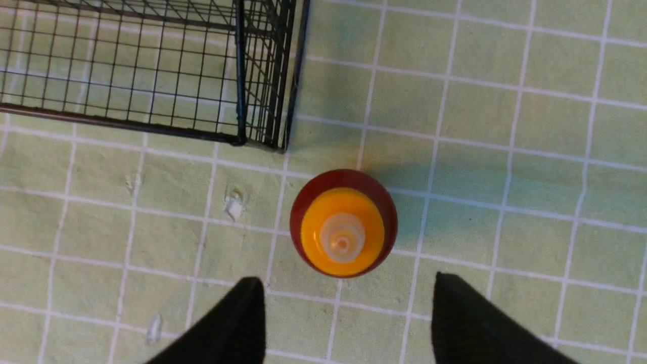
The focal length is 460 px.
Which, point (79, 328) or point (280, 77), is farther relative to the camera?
point (79, 328)

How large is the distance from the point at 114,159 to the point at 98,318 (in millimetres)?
112

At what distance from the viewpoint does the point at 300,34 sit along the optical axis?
0.32 metres

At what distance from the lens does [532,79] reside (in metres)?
0.31

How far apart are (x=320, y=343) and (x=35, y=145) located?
0.24 meters

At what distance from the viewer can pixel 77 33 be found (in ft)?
1.07

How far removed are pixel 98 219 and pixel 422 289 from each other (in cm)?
23.1

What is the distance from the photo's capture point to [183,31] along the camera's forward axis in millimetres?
324

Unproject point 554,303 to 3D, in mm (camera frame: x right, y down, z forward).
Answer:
(150, 77, 313)

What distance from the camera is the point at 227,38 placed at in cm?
32.1

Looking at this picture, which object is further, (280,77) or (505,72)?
(505,72)

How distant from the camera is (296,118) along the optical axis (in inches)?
12.58

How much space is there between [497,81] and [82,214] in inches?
11.91

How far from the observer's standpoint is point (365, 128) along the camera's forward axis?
0.32 metres

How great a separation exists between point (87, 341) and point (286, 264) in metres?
0.15

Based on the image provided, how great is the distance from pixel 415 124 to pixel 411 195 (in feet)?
0.16

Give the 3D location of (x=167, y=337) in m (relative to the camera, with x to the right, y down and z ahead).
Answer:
(-0.116, 0.103, 0.322)

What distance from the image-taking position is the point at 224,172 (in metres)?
0.32

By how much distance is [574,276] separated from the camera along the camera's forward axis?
1.025 feet

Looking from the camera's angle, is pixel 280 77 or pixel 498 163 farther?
pixel 498 163

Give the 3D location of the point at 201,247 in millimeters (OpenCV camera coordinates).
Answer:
(-92, 40, 321)
